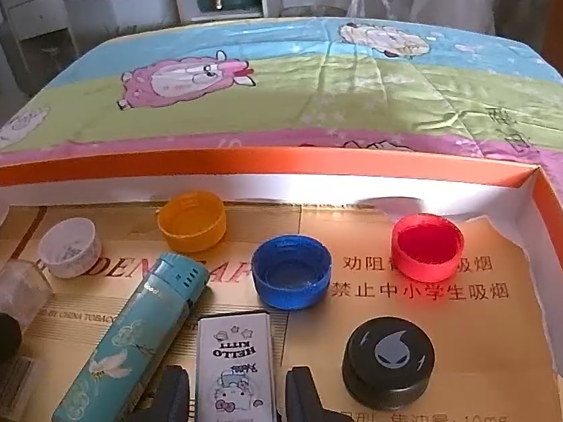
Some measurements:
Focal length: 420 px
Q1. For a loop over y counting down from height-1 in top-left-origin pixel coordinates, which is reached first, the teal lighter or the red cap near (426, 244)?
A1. the teal lighter

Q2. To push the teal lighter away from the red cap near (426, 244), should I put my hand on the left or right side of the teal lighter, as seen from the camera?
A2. right

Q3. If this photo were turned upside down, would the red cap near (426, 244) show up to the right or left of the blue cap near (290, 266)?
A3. left

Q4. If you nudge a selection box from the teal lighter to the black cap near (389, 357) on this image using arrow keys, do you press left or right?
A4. right

